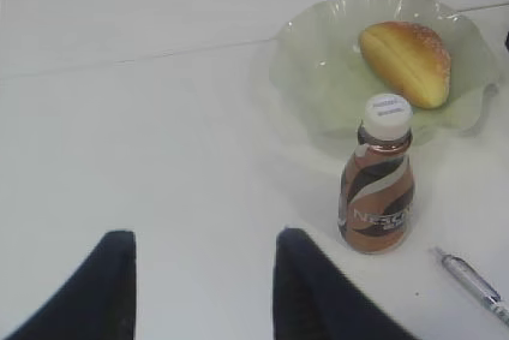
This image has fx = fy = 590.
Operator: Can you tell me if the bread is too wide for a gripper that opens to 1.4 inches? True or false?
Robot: True
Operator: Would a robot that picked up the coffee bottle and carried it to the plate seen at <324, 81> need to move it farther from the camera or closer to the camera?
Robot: Farther
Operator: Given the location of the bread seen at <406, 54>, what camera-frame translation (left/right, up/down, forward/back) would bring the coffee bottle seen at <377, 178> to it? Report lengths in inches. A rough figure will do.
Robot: 3 inches right, 4 inches up and 6 inches forward
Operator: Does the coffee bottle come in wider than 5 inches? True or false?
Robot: False
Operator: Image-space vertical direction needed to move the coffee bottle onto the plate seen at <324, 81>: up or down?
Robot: Up
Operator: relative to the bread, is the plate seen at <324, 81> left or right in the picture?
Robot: Left
